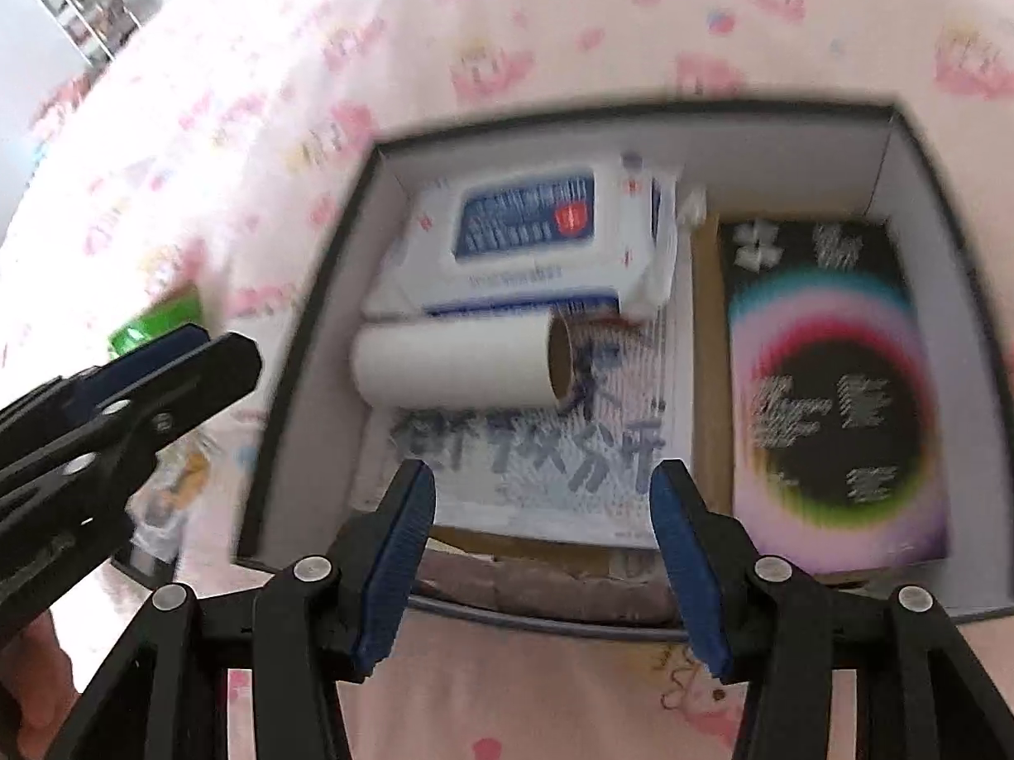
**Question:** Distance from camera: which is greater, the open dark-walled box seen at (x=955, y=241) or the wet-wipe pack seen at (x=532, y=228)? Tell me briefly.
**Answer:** The wet-wipe pack is the farther one.

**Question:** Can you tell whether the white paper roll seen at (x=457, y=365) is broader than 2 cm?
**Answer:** Yes

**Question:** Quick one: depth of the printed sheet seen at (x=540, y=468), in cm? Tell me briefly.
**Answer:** Maybe 23.3 cm.

